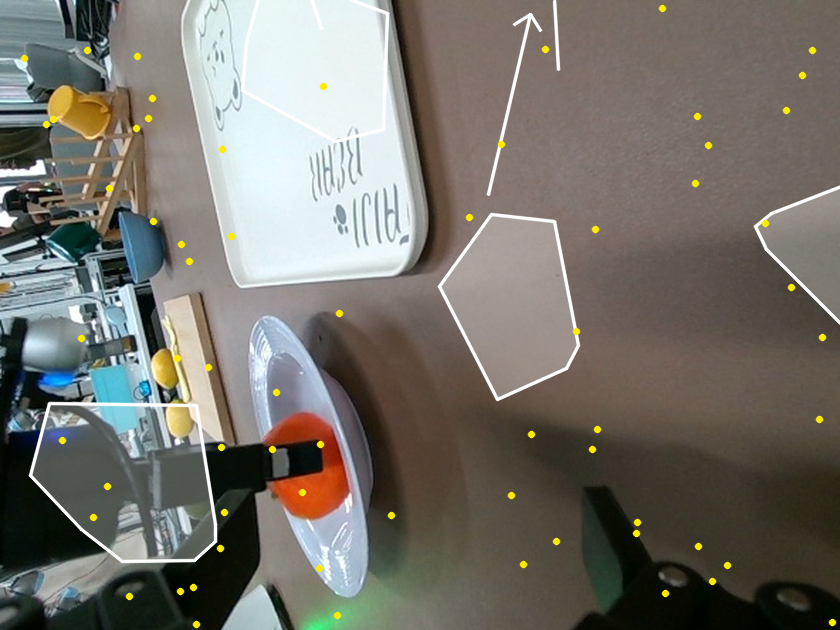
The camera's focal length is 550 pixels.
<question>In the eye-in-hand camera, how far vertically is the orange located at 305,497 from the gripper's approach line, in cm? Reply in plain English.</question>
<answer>Target offset 9.9 centimeters down.</answer>
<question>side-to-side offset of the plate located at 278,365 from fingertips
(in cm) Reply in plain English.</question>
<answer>About 13.4 centimeters to the left.</answer>
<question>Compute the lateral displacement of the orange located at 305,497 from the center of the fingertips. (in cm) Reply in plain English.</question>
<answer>Looks like 8.9 centimeters to the left.</answer>
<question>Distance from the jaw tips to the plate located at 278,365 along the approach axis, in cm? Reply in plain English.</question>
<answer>28.8 centimeters.</answer>
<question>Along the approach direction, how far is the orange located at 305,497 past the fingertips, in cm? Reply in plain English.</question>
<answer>19.5 centimeters along the approach axis.</answer>
